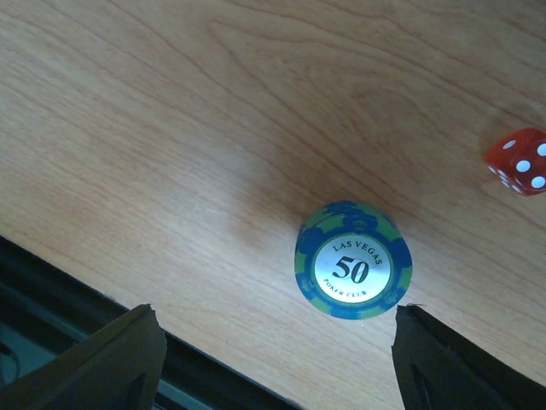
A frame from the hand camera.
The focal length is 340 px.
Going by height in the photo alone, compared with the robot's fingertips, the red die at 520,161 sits higher.
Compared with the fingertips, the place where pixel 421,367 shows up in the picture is lower.
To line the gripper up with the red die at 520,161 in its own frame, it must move 4.0 cm up.
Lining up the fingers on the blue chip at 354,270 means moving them 2.6 cm right and 0.2 cm up.
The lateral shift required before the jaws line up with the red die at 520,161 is 7.2 cm right.
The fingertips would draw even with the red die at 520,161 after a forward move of 2.5 cm.
